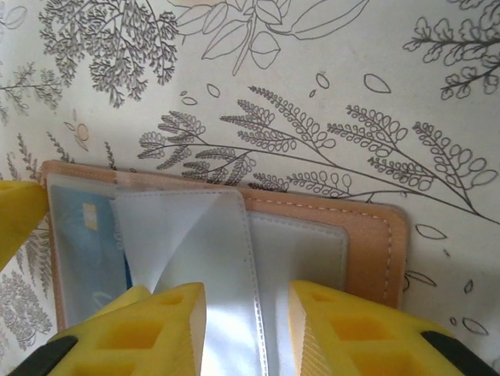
- What is the fingertip distance to the small blue rectangular credit card (centimetres)?
- About 9.4 cm
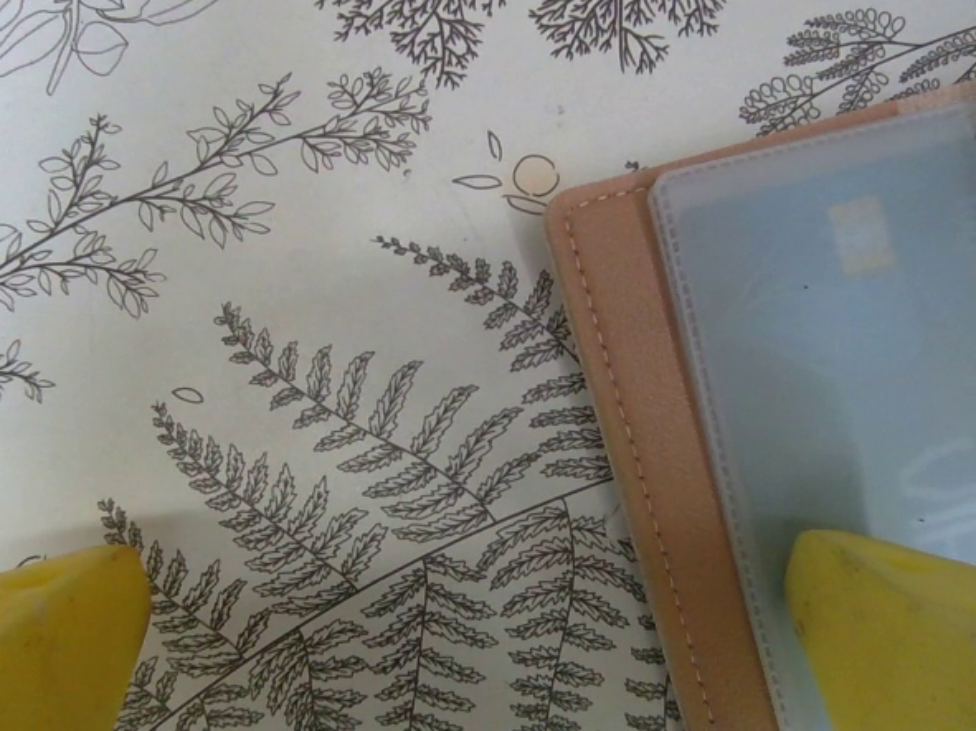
- What is the fingertip distance to the card holder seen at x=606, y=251 (centimetres)?
- About 5.2 cm
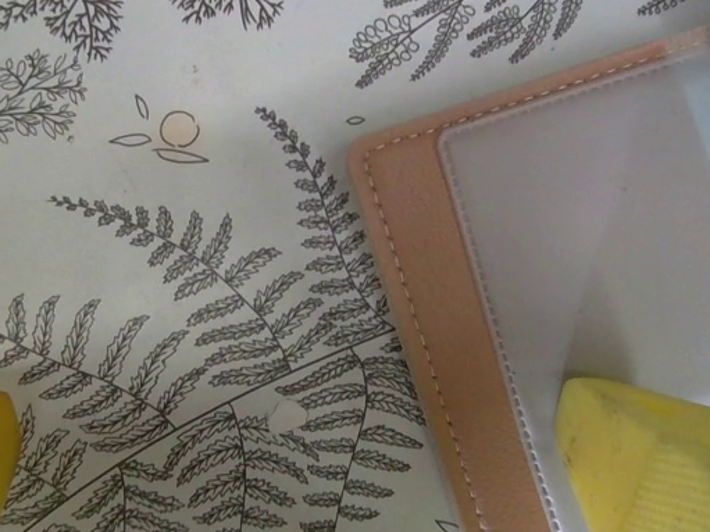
- What is the fingertip distance to the wallet (centimetres)?
- About 5.9 cm
